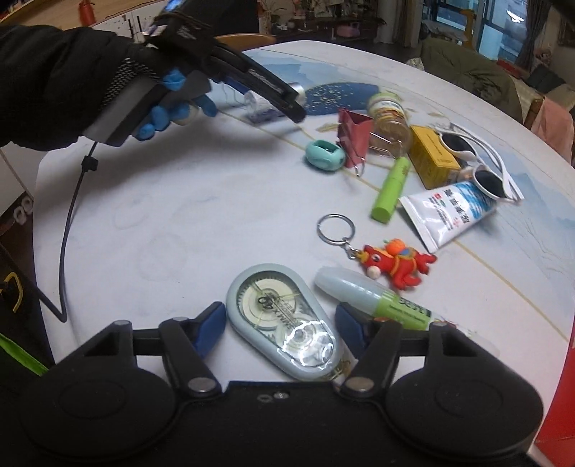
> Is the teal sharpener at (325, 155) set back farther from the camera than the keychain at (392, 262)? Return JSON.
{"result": true}
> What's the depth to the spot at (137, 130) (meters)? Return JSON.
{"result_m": 0.213}
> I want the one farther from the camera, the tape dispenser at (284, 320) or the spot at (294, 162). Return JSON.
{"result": "spot at (294, 162)"}
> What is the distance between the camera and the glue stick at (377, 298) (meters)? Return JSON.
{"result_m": 0.156}
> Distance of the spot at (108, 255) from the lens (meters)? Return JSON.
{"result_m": 0.203}
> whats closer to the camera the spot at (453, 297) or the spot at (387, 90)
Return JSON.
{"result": "spot at (453, 297)"}
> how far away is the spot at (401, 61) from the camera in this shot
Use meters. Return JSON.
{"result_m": 2.679}
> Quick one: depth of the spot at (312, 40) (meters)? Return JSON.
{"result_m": 2.490}
